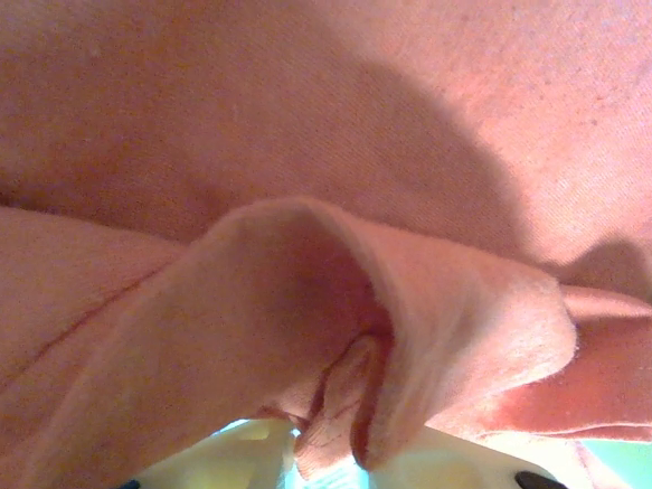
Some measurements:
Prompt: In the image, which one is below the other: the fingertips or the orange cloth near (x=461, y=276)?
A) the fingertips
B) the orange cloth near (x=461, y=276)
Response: A

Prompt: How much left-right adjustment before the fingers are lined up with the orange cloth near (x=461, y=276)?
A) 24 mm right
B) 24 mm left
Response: A

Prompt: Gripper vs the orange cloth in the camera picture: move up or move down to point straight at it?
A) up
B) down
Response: A

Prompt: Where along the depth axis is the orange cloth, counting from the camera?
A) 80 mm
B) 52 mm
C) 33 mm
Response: A

